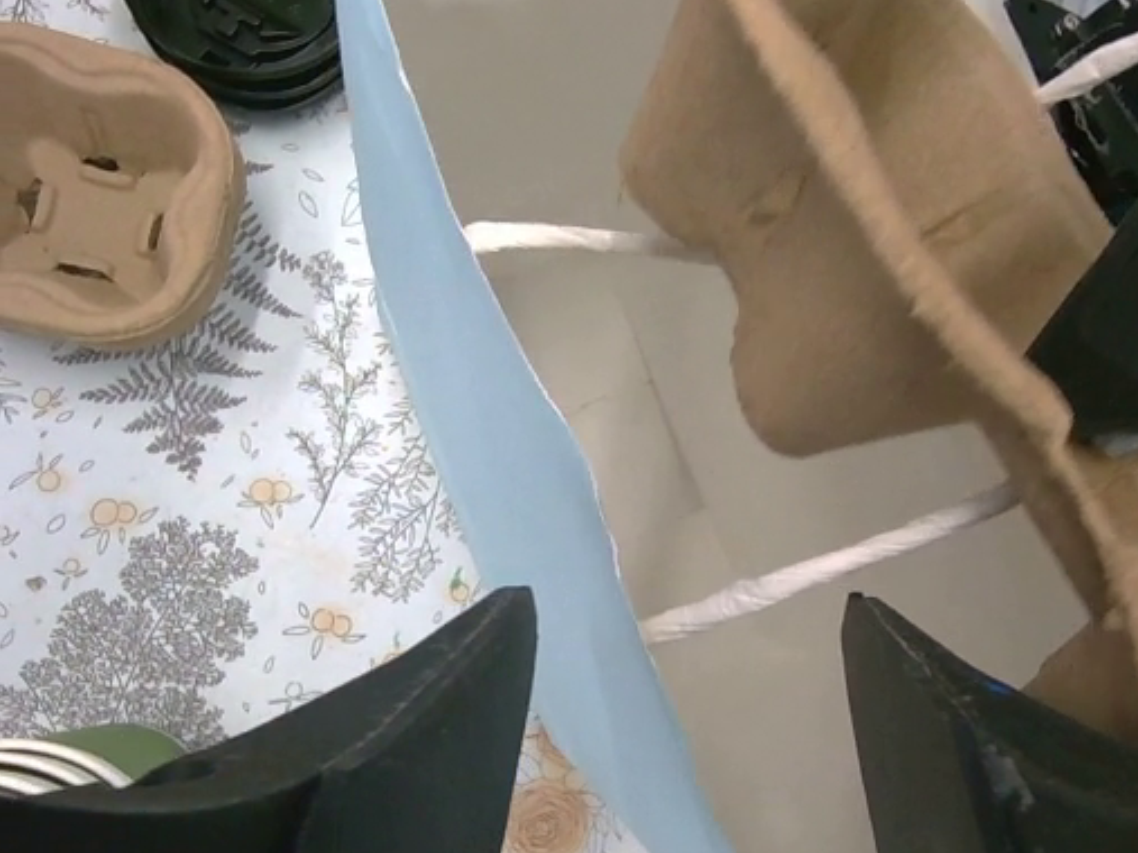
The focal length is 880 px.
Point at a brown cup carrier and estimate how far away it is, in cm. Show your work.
Position in the image: (117, 160)
Endpoints: (120, 50), (120, 346)
Span in the image = 346 − 50 = 296 px
Physical span ≈ 10.8 cm
Distance = focal length × physical span / span in the image = 880 × 10.8 / 296 = 32.1 cm
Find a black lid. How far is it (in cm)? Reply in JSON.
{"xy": [248, 28], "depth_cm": 36.3}
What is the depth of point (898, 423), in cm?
11.8
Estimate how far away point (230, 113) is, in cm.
38.0
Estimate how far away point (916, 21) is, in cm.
15.0
